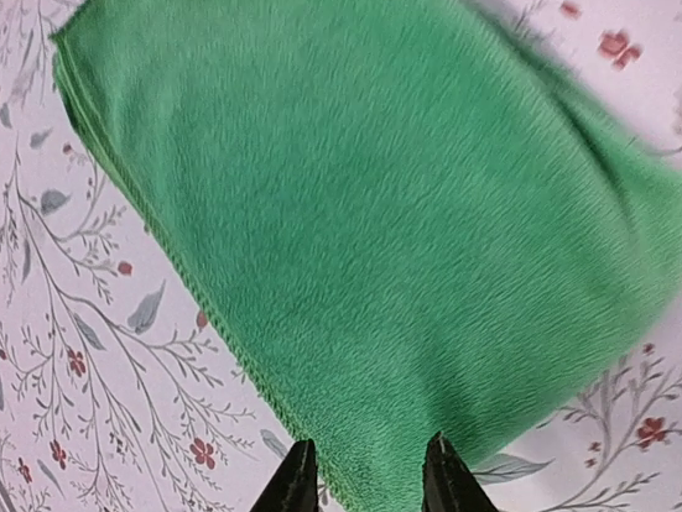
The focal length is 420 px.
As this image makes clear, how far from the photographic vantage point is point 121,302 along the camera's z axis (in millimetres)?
180

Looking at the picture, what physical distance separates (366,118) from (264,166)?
1.52 inches

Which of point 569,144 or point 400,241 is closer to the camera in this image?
point 569,144

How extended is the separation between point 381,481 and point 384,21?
0.486 feet

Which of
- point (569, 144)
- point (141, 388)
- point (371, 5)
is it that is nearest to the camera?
point (569, 144)

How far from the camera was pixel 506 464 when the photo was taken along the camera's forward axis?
0.431ft

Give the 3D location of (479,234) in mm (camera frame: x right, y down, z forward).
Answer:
(40, -6, 118)

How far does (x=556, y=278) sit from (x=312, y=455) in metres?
0.081

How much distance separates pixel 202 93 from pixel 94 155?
6.5 centimetres

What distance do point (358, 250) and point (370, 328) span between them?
0.081 feet

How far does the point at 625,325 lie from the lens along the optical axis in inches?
3.96

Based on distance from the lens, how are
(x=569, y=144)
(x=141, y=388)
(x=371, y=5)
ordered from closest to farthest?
(x=569, y=144) → (x=371, y=5) → (x=141, y=388)

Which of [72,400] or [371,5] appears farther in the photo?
[72,400]

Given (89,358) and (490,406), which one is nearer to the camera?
(490,406)

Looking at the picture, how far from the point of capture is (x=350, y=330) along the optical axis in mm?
132

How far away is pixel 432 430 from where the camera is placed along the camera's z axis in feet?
0.393

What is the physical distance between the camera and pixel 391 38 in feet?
0.397

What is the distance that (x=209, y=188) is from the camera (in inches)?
5.76

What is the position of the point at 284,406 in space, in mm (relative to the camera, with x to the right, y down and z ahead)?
(-20, 51, 138)

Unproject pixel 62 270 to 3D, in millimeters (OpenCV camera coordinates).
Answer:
(-150, 9, 194)

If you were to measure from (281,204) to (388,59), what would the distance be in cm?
5.9

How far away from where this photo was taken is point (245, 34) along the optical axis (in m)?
0.143

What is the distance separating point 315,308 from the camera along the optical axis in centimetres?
13.6
